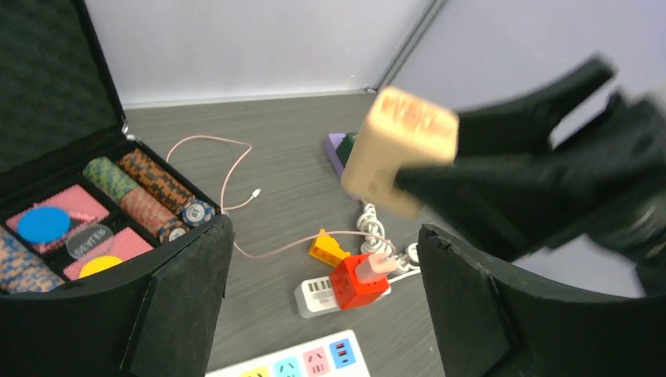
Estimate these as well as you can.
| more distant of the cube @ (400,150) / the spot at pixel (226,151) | spot at pixel (226,151) |
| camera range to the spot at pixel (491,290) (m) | 0.08 |
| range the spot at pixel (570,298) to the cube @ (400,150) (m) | 0.13 |
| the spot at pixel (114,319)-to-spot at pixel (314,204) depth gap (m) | 0.58 |
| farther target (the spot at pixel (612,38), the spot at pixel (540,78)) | spot at pixel (540,78) |
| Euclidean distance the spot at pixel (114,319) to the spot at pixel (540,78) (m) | 0.86 |
